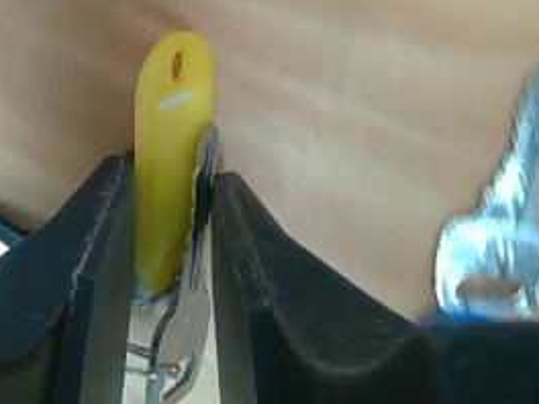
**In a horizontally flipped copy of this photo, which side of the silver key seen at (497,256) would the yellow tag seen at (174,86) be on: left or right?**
Right

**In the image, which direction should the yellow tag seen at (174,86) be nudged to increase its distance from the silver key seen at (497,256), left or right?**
Left

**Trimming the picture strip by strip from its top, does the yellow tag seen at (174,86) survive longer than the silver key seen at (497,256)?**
No

